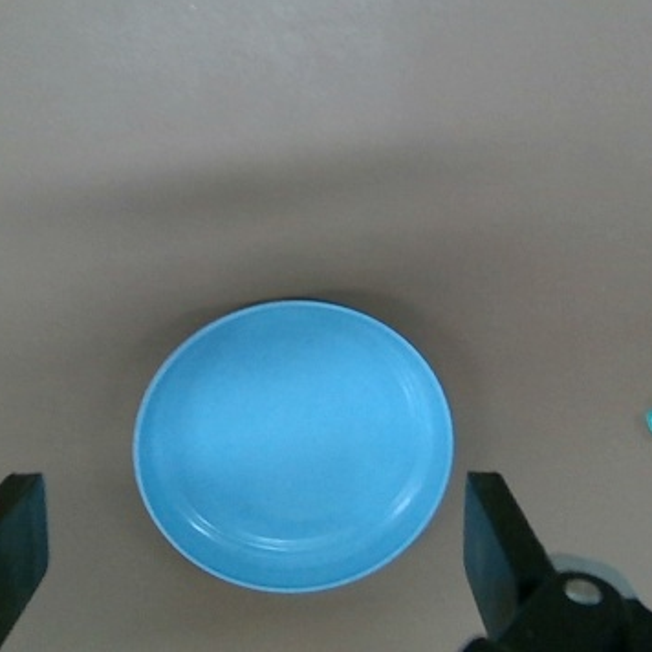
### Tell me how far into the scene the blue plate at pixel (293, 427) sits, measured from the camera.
17.9 inches.

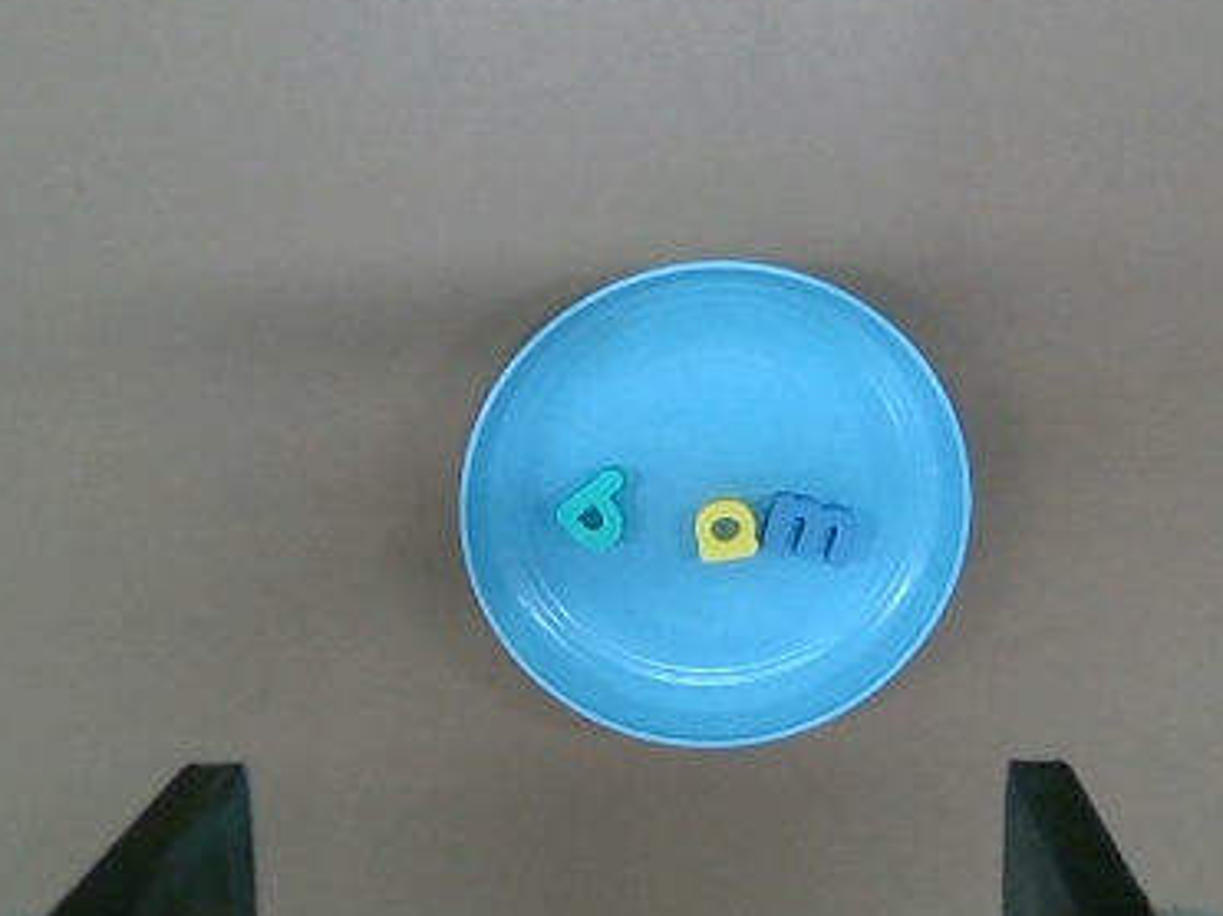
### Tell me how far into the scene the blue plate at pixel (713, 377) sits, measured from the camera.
19.8 inches.

